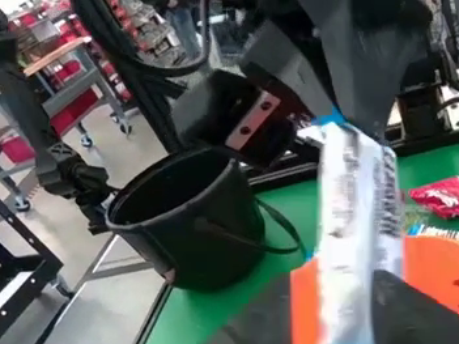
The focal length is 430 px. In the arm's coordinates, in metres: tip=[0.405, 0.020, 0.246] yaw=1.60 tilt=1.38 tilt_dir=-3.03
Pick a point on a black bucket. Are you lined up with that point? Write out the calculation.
Black bucket: at (183, 213)
Spot straight below the gripper: (335, 308)
Offset right in the image ≈ -0.168 m
Offset up in the image ≈ 0.294 m
Image right, in the arm's axes = (cos(yaw), sin(yaw)) = (cos(1.60), sin(1.60)) = (-0.029, 1.000)
Image up, in the arm's axes = (-sin(yaw), cos(yaw)) = (-1.000, -0.029)
Move = offset right * image right + offset up * image up = -0.168 * (-0.029, 1.000) + 0.294 * (-1.000, -0.029) = (-0.289, -0.177) m
Target = tip + move = (0.405, 0.020) + (-0.289, -0.177) = (0.116, -0.157) m
Distance to move = sqrt((-0.289)^2 + (-0.177)^2) = 0.339 m
Lined up (within 0.02 m)? 0.339 >= 0.02, so no
